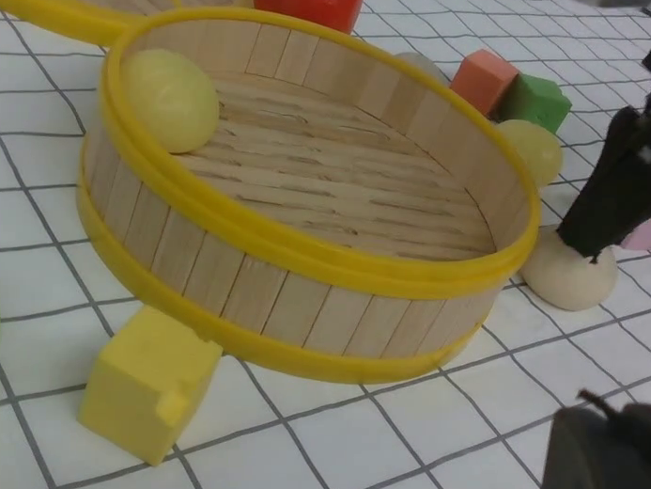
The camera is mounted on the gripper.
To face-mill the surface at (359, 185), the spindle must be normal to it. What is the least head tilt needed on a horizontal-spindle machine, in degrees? about 89°
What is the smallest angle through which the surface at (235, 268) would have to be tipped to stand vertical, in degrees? about 4°
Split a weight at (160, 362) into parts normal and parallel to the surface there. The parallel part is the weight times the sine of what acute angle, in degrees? about 1°
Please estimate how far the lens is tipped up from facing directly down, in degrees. about 56°
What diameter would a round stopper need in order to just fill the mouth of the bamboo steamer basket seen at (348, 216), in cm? about 20.9 cm
